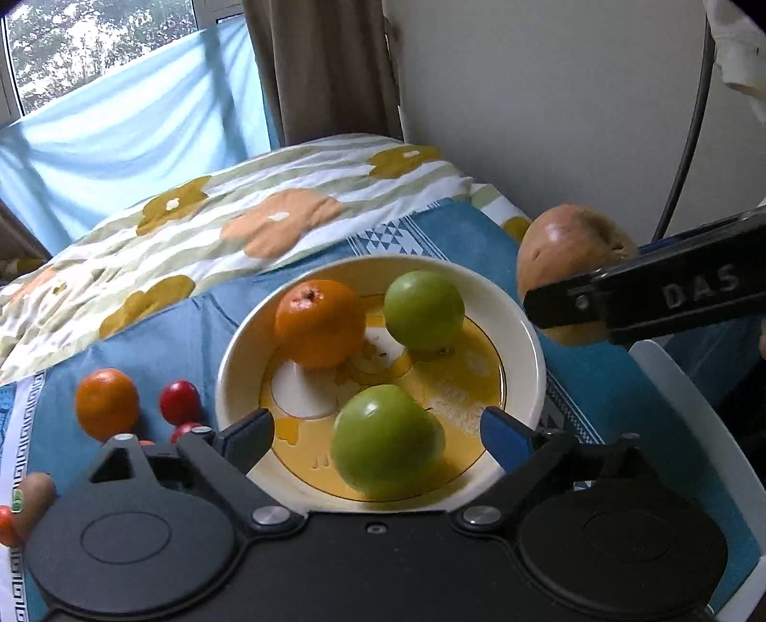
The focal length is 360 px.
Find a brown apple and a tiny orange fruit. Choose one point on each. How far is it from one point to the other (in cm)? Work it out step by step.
Brown apple: at (570, 240), depth ≈ 13.3 cm
Tiny orange fruit: at (320, 316), depth ≈ 21.4 cm
Difference across the image ≈ 12.0 cm
Depth difference = 21.4 − 13.3 = 8.1 cm
Total distance = √(difference across the image² + depth difference²) = √(12.0² + 8.1²) = 14.5 cm
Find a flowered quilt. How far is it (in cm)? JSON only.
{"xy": [259, 215], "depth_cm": 79.9}
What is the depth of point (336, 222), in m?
0.750
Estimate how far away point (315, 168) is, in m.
0.947
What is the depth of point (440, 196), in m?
0.726
